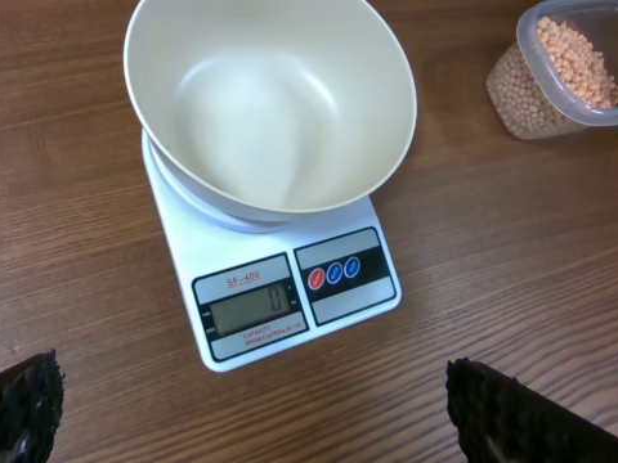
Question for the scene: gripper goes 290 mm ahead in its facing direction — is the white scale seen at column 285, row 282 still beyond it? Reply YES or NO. NO
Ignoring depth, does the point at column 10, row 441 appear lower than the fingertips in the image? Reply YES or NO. YES
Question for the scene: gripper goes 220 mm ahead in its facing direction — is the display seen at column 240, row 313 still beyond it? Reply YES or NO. NO
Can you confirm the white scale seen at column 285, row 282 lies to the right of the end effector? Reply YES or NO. YES
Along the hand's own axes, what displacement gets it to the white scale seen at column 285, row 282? Right 14 mm, down 82 mm, forward 168 mm
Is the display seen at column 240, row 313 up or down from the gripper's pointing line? Down
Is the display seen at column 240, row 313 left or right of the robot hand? Left
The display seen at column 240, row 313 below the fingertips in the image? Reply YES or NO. NO
